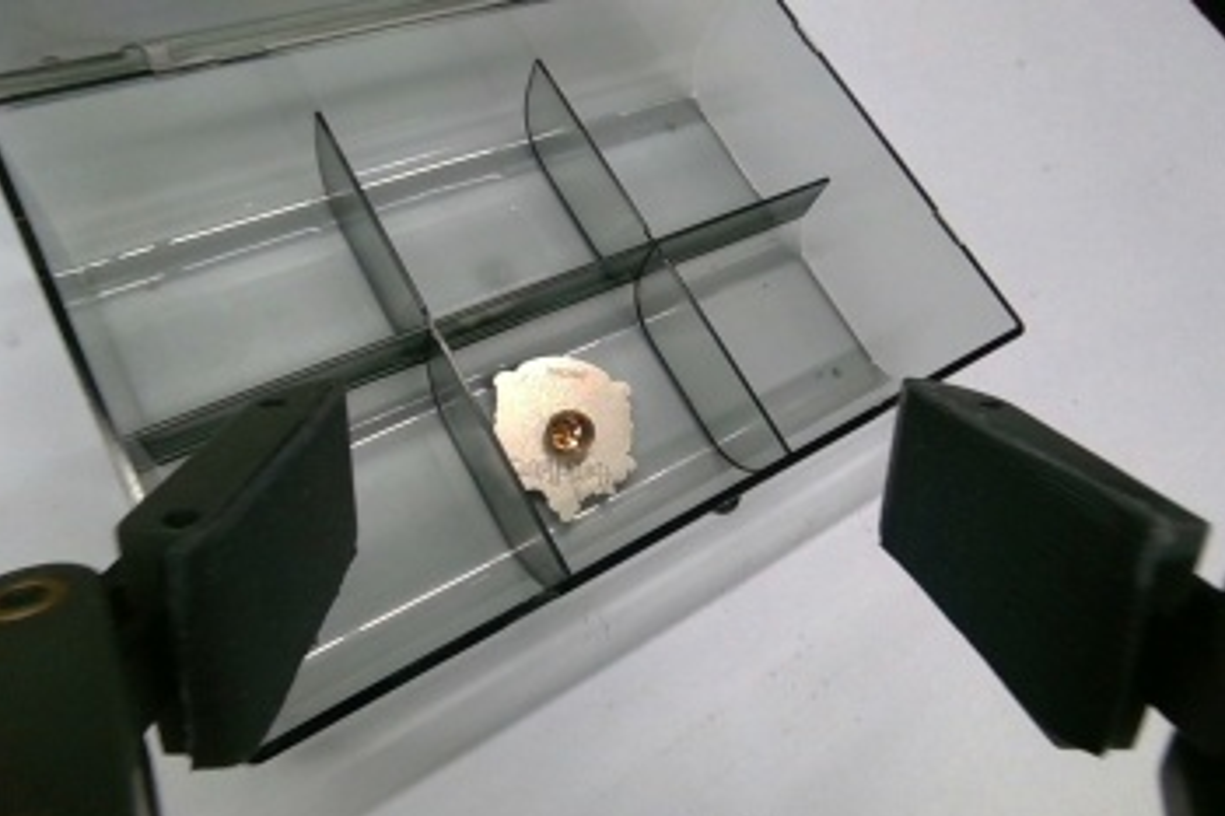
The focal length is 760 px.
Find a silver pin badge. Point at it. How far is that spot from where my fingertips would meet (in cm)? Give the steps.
Where the fingertips would meet: pixel (639, 464), depth: about 11.2 cm
Silver pin badge: pixel (561, 418), depth: about 18.3 cm
Forward = object depth - fingertip depth = 18.3 - 11.2 = 7.1 cm
Right of the fingertips: about -1.2 cm
Down from the fingertips: about -0.7 cm
Total distance = sqrt(forward^2 + right^2 + down^2) = sqrt(7.1^2 + (-1.2)^2 + (-0.7)^2) = 7.2 cm
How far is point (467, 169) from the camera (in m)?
0.205
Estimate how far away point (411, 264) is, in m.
0.192
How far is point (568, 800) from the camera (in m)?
0.157
